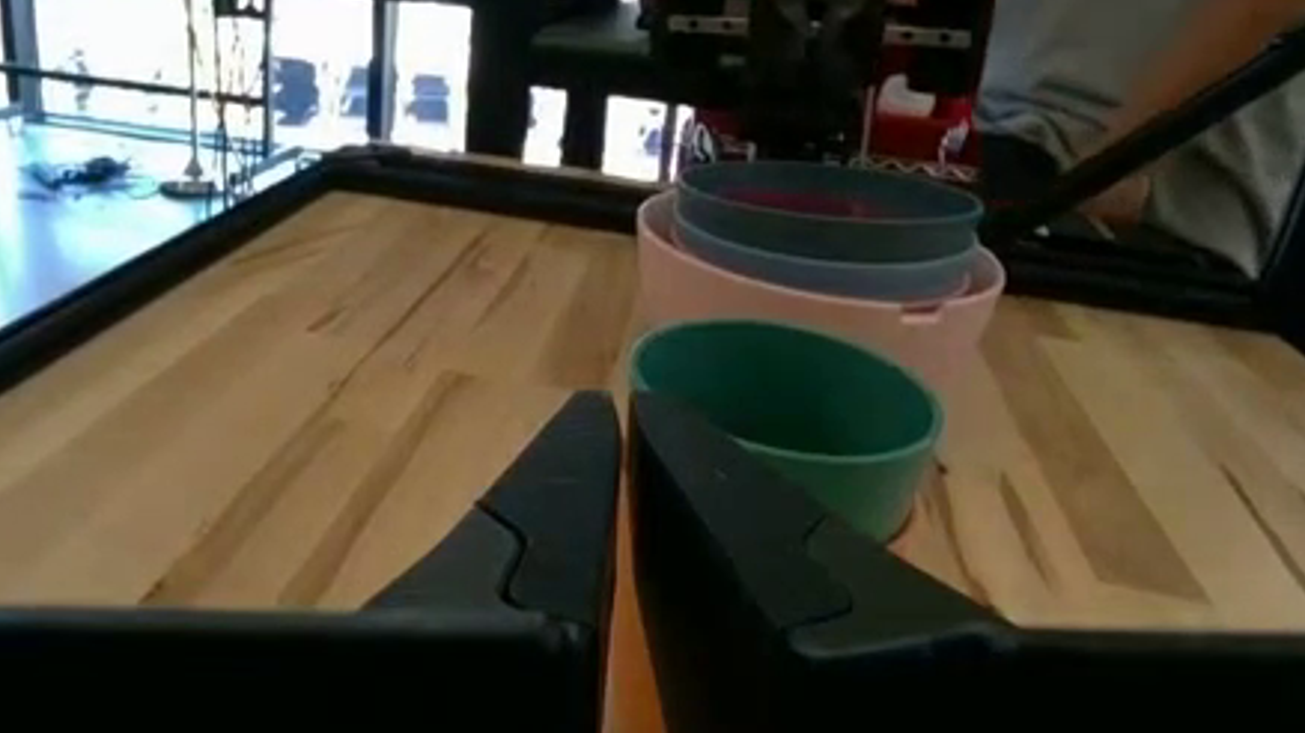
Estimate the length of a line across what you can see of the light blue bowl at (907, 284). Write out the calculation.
Actual size: about 13.1 cm
Edges: (680, 245), (967, 280)
Size in the image = sqrt((967 - 680)^2 + (280 - 245)^2) = 289 px
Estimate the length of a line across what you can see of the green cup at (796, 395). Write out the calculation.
Actual size: about 7.1 cm
Edges: (684, 324), (923, 476)
Size in the image = sqrt((923 - 684)^2 + (476 - 324)^2) = 283 px
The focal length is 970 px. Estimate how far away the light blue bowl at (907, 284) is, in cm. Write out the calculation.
Distance = focal length * actual size / size in the image = 970 * 13.1 / 289 = 44.0 cm
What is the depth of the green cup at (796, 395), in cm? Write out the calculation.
Distance = focal length * actual size / size in the image = 970 * 7.1 / 283 = 24.3 cm
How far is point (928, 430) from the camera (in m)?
0.227
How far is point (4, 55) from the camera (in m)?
3.354
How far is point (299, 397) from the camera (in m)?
0.470
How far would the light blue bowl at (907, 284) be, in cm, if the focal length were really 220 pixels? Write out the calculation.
Distance = focal length * actual size / size in the image = 220 * 13.1 / 289 = 10.0 cm
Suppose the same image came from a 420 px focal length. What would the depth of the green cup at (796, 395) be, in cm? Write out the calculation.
Distance = focal length * actual size / size in the image = 420 * 7.1 / 283 = 10.5 cm
